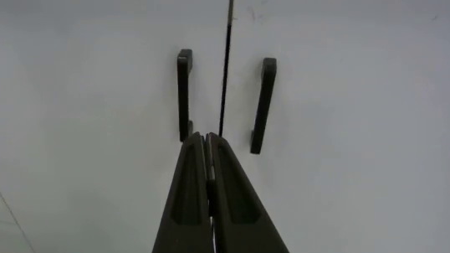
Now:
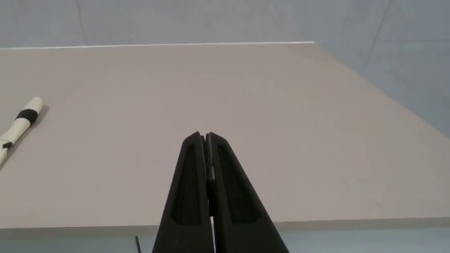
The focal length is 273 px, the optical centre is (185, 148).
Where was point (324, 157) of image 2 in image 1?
out of view
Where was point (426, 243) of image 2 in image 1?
out of view
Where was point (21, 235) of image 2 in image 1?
out of view
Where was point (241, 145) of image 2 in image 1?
out of view
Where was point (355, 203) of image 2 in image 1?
out of view
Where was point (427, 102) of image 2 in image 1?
out of view
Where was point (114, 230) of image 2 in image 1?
out of view
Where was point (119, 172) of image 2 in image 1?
out of view
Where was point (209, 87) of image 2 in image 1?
out of view
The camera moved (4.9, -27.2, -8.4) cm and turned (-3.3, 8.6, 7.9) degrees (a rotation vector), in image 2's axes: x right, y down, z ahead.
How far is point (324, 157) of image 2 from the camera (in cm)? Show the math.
In image 1: out of view, so can't triangulate
Depth by eye ≈ 36.9 cm
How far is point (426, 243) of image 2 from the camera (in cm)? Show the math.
In image 1: out of view, so can't triangulate
Depth by eye ≈ 32.6 cm
